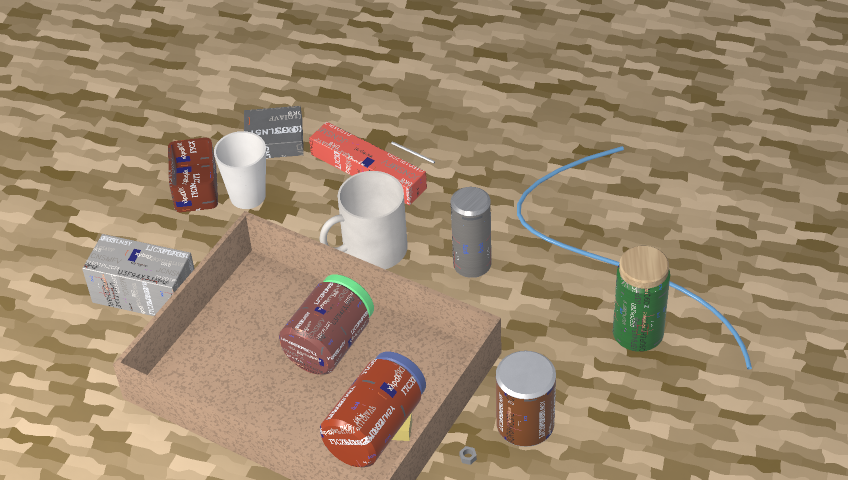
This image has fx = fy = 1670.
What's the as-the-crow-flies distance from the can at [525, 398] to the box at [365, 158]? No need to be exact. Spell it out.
Fifty-three centimetres
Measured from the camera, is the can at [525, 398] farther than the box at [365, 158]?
Nope
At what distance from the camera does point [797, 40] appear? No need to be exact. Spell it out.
Two hundred fifty-nine centimetres
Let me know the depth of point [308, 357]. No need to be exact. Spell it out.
Two hundred sixteen centimetres
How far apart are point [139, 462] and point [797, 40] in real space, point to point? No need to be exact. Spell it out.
One hundred twenty-one centimetres
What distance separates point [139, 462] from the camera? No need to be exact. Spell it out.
Two hundred twelve centimetres
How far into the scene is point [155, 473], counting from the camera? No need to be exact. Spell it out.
Two hundred eleven centimetres
